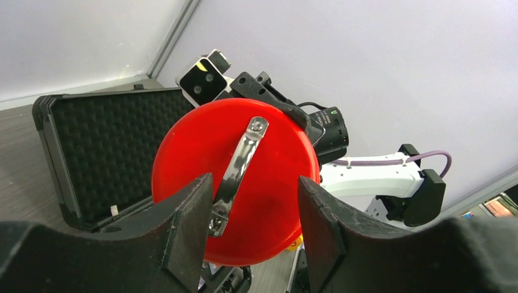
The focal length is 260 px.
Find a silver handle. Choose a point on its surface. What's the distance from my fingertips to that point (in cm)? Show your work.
Where the fingertips would meet: at (254, 179), depth: about 14.9 cm
Silver handle: at (252, 137), depth: about 15.3 cm
Forward = object depth - fingertip depth = 15.3 - 14.9 = 0.4 cm
Right of the fingertips: about -0.1 cm
Down from the fingertips: about -2.4 cm
Distance = sqrt(forward^2 + right^2 + down^2) = sqrt(0.4^2 + (-0.1)^2 + (-2.4)^2) = 2.4 cm
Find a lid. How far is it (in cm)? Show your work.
Location: (196, 149)
Edge pixels: (185, 116), (293, 240)
Size in pixels = sqrt((293 - 185)^2 + (240 - 116)^2) = 164 px
Real size: about 10.0 cm
Distance from the camera = focal length * real size / size in pixels = 260 * 10.0 / 164 = 15.9 cm
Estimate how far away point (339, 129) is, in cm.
32.1
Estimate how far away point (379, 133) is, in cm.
78.5
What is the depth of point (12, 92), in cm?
53.2
